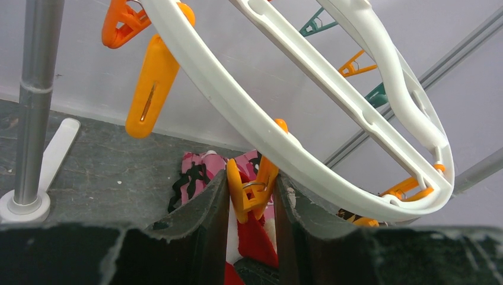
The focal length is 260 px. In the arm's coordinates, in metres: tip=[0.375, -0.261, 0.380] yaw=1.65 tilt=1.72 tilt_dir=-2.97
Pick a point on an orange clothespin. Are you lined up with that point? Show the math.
Orange clothespin: at (250, 194)
Spot straight below the gripper: below the picture
Error right in the picture ≈ -0.003 m
Error up in the picture ≈ -0.019 m (as if seen from straight overhead; perspective puts the point's pixel above the landing spot)
Picture right, in the arm's axes = (cos(yaw), sin(yaw)) = (cos(1.65), sin(1.65)) = (-0.079, 0.997)
Picture up, in the arm's axes = (-sin(yaw), cos(yaw)) = (-0.997, -0.079)
Move = error right · picture right + error up · picture up = -0.003 · (-0.079, 0.997) + (-0.019) · (-0.997, -0.079) = (0.019, -0.001) m
Target = tip + move = (0.375, -0.261) + (0.019, -0.001) = (0.394, -0.262) m
Distance to move = √(0.019² + (-0.001)²) = 0.019 m
Lined up (within 0.02 m)? 0.019 < 0.02, so yes
